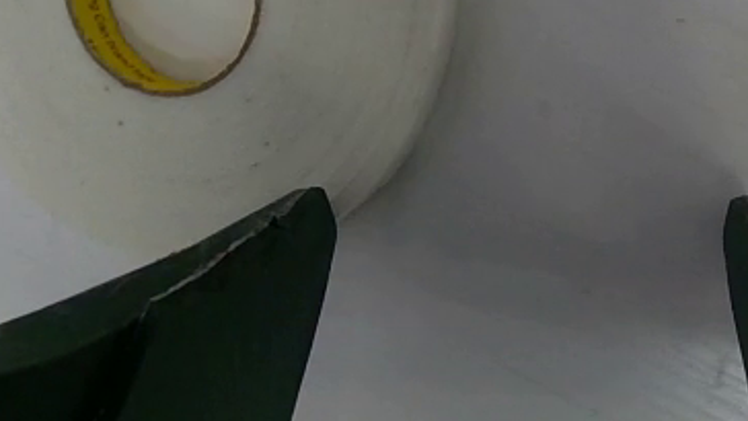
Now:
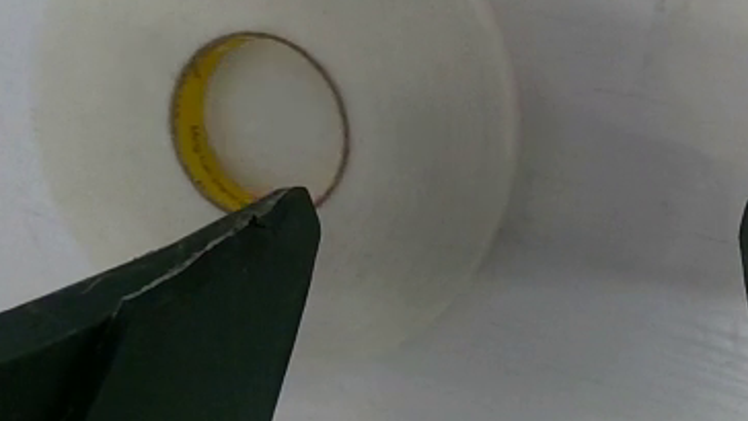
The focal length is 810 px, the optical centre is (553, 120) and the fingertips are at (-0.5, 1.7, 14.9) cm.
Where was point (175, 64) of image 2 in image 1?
out of view
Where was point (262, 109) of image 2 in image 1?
out of view
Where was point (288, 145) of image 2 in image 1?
[194, 10]
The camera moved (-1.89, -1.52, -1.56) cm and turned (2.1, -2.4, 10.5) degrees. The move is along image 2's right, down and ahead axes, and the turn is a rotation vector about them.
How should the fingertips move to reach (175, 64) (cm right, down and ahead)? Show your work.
Match in image 1: out of view, so can't triangulate
Depth ~ 18.3 cm
Right of the camera = (x - centre x) * depth / focal length = (175 - 553) * 18.3 / 810 = -8.5 cm
Down from the camera = (y - centre y) * depth / focal length = (64 - 120) * 18.3 / 810 = -1.3 cm
From the fingertips = (right, down, depth) - fingertips = (-8.5, -1.3, 18.3) - (-0.5, 1.7, 14.9) = (-8.0, -3.0, 3.4) cm
Is that point where the fingertips would close? no
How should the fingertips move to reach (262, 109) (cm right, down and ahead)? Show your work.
Match in image 1: out of view, so can't triangulate
Depth ~ 17.8 cm
Right of the camera = (x - centre x) * depth / focal length = (262 - 553) * 17.8 / 810 = -6.4 cm
Down from the camera = (y - centre y) * depth / focal length = (109 - 120) * 17.8 / 810 = -0.2 cm
From the fingertips = (right, down, depth) - fingertips = (-6.4, -0.2, 17.8) - (-0.5, 1.7, 14.9) = (-5.9, -1.9, 2.9) cm
Is that point where the fingertips would close? no
